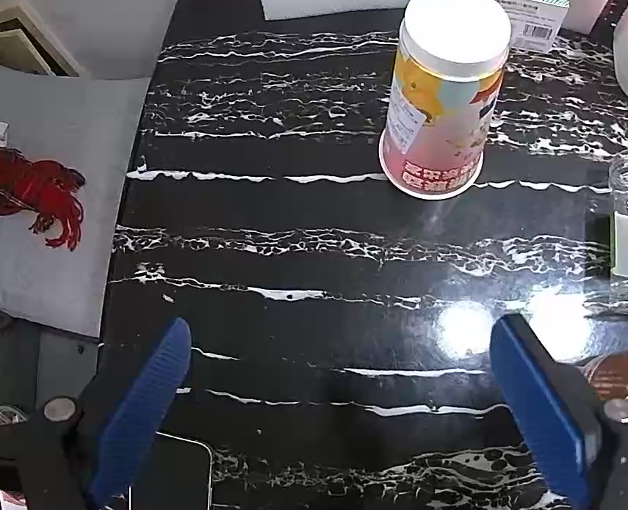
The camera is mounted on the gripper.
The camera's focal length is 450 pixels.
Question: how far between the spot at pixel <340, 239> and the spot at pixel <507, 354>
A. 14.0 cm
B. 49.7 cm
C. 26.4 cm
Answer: C. 26.4 cm

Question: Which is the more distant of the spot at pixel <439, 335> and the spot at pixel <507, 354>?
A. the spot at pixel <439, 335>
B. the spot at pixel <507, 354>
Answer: A. the spot at pixel <439, 335>

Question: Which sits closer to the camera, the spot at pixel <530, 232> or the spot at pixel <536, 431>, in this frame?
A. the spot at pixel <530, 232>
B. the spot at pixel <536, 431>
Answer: B. the spot at pixel <536, 431>

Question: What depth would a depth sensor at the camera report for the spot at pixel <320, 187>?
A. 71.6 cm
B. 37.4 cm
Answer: B. 37.4 cm

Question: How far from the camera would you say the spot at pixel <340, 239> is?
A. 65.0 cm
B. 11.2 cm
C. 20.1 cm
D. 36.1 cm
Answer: D. 36.1 cm

